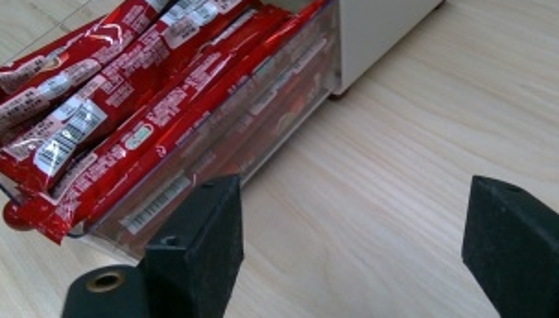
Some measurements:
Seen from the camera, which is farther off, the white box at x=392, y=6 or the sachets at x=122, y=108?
The white box.
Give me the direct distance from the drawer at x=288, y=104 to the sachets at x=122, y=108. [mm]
79 millimetres.
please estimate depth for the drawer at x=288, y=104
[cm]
21.2 centimetres.
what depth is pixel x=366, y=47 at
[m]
0.233 metres.
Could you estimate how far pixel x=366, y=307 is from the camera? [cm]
18.2 centimetres.
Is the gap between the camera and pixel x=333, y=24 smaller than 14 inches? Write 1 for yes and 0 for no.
1
